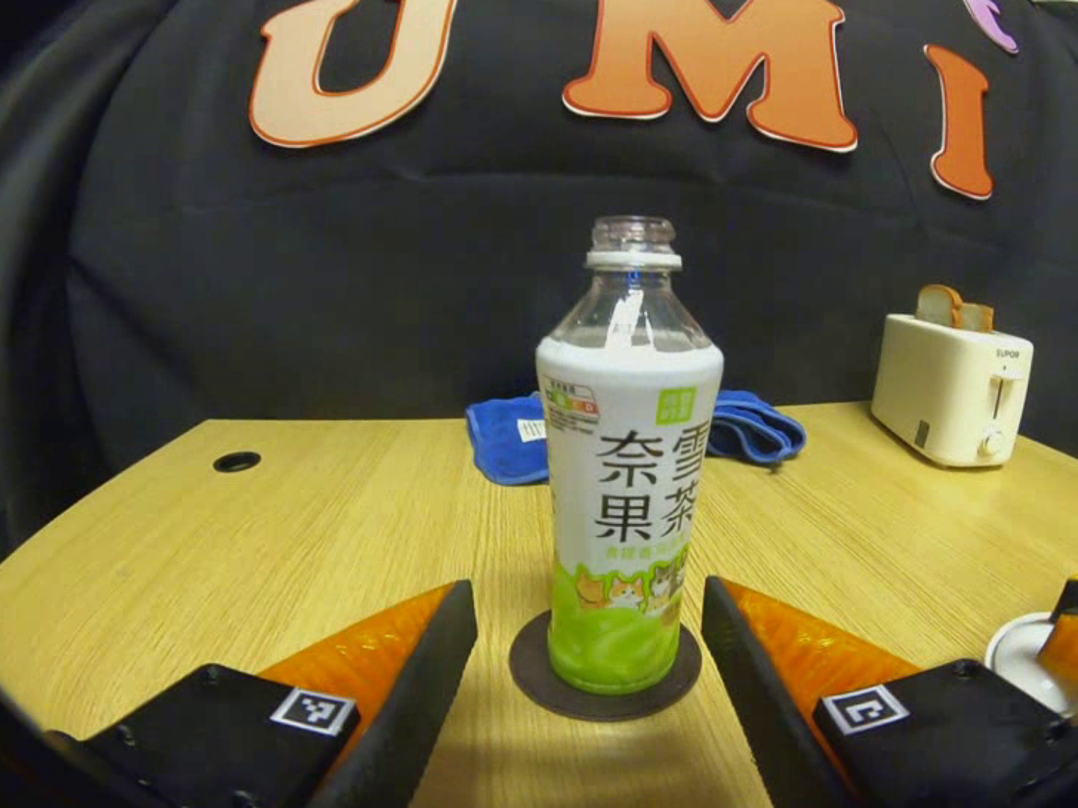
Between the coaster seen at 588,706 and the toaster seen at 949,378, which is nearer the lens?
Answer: That would be the coaster.
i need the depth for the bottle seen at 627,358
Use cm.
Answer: 12.0 cm from the camera.
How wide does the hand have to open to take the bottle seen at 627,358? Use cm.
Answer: That'd be about 4.5 cm.
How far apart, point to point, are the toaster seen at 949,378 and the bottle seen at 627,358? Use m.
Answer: Close to 0.436 m.
